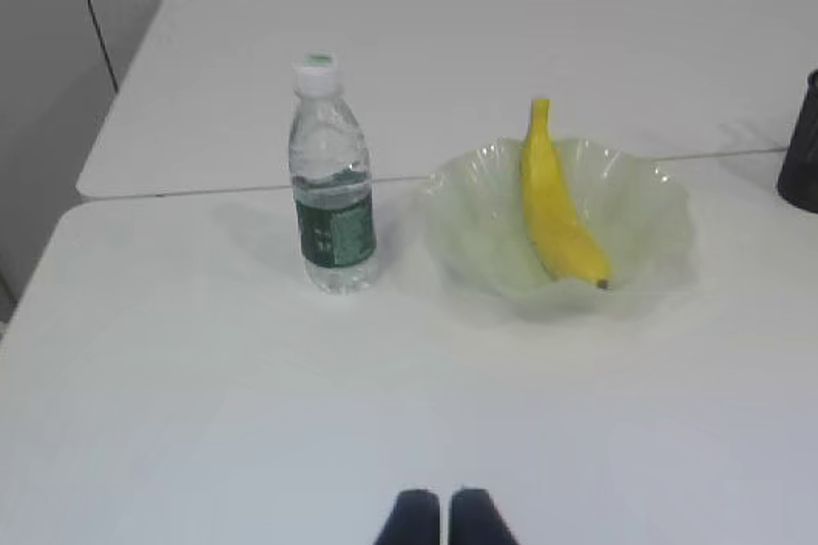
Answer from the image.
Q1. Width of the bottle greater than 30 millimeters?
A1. Yes.

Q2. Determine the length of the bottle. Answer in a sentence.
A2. The longest measurement of the bottle is around 176 millimeters.

